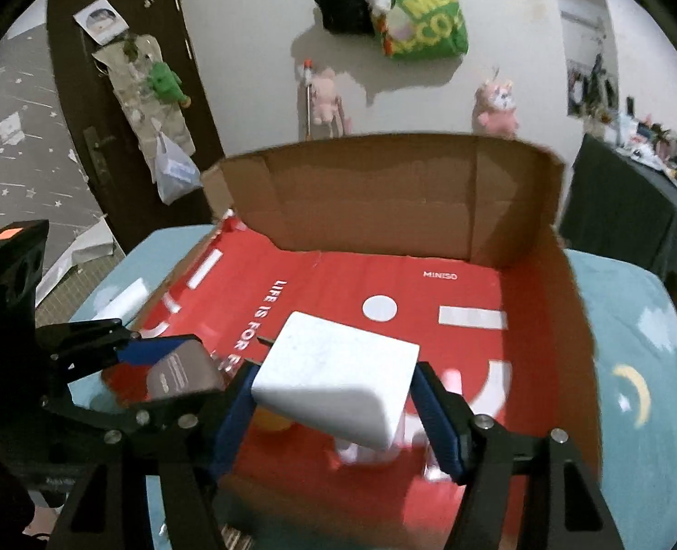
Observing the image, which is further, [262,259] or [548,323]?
[262,259]

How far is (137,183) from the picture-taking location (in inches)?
36.89

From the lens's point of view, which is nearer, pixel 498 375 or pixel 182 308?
pixel 498 375

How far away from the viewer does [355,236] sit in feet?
1.026

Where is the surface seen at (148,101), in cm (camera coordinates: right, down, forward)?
(-82.6, -79.0, 84.4)

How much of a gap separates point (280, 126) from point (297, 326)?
1398 millimetres

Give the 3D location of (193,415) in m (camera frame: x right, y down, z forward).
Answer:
(-0.047, 0.045, 0.073)

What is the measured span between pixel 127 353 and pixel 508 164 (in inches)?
12.71

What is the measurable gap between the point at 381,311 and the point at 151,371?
19.6 centimetres

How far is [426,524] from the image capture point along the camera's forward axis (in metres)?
0.112

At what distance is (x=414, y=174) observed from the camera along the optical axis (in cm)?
24.1

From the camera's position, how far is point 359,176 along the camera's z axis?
0.263 m

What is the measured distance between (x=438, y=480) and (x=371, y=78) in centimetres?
127.2

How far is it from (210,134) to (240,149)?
20.4cm

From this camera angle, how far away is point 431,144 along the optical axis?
216 millimetres

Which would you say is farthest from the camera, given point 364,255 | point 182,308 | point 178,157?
point 178,157

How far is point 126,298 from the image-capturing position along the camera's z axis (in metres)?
0.313

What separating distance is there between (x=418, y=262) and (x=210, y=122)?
4.997 feet

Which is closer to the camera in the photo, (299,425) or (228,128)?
(299,425)

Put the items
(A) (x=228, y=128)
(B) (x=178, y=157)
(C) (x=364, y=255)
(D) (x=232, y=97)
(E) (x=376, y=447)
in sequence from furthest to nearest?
1. (A) (x=228, y=128)
2. (D) (x=232, y=97)
3. (B) (x=178, y=157)
4. (C) (x=364, y=255)
5. (E) (x=376, y=447)

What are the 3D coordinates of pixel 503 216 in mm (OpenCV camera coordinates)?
(157, -58, 230)

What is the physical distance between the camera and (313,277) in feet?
1.017

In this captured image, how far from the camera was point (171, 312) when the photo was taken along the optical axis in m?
0.256
